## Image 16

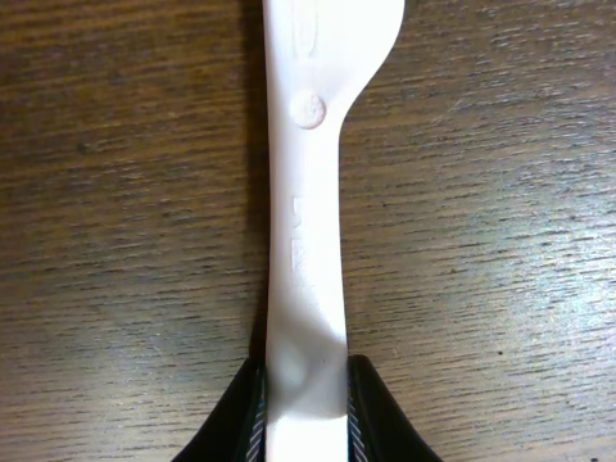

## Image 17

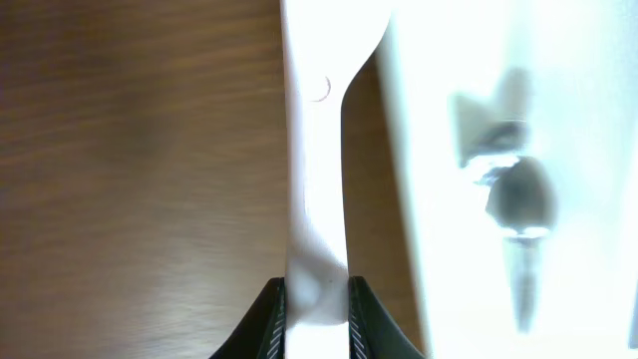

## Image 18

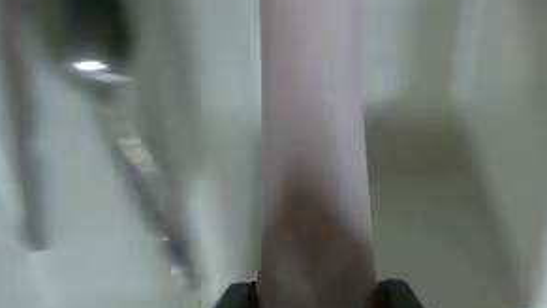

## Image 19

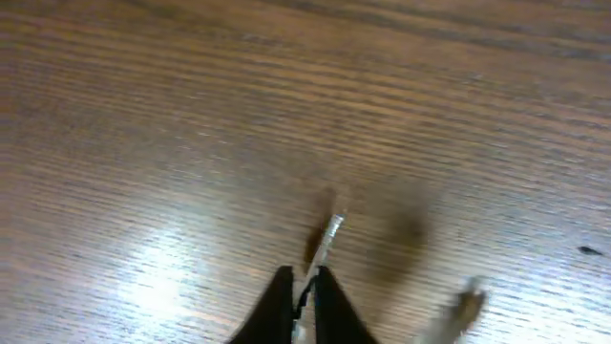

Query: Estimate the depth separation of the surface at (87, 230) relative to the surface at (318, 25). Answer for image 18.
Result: 128 mm
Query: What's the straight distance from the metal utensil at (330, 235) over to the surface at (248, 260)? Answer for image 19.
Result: 30 mm
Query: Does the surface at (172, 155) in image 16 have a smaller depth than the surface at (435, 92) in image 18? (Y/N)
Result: Y
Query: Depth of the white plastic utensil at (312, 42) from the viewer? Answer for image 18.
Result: 76 mm
